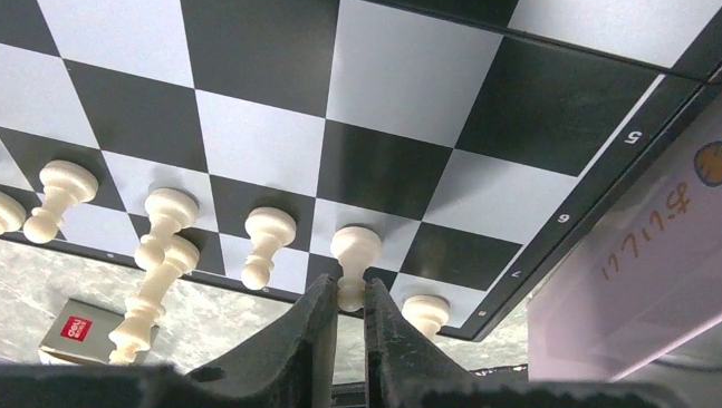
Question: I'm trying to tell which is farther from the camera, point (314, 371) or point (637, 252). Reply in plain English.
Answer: Point (637, 252) sits farther back.

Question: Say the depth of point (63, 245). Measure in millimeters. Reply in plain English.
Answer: About 194mm from the camera.

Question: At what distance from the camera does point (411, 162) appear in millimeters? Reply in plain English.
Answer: That's 123mm.

